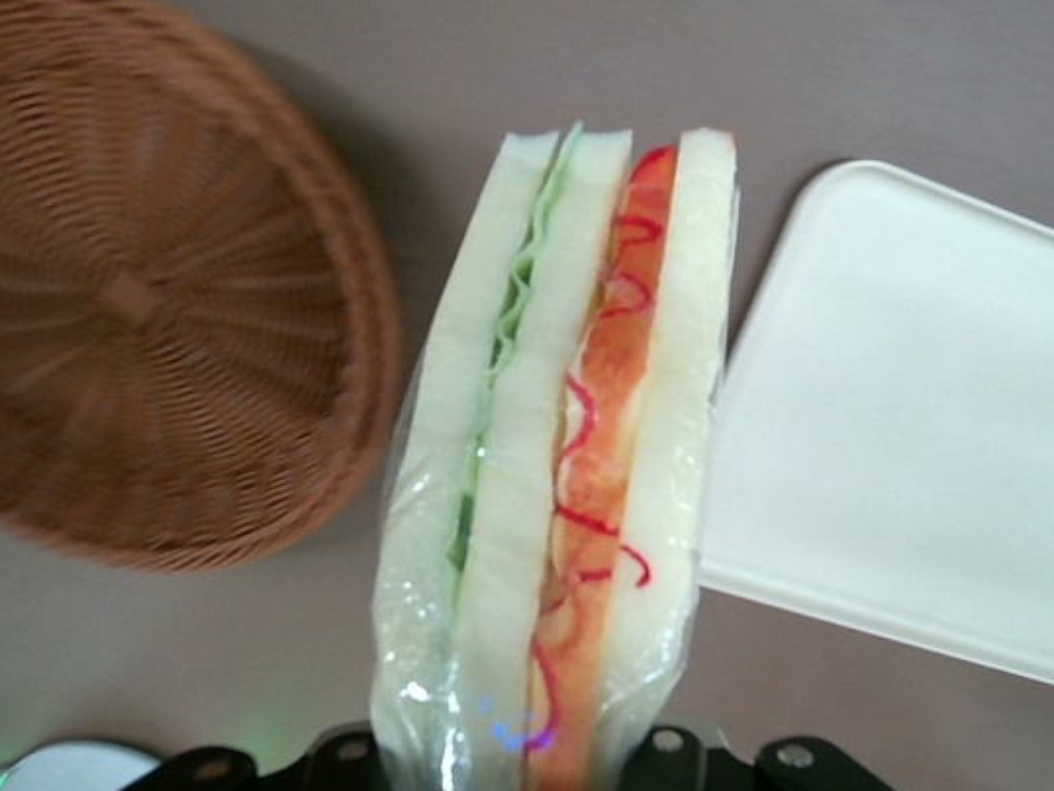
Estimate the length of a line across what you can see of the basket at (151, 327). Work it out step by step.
Real size ≈ 27.3 cm
Edges: (197, 26), (197, 568)
Apparent size = 568 - 26 = 542 px
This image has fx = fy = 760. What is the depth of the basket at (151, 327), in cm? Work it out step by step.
Depth = focal length * real size / apparent size = 760 * 27.3 / 542 = 38.3 cm
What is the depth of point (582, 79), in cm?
36.8
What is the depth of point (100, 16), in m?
0.308
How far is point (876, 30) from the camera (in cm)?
35.9
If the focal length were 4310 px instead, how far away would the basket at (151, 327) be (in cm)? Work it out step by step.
Depth = focal length * real size / apparent size = 4310 * 27.3 / 542 = 217.1 cm
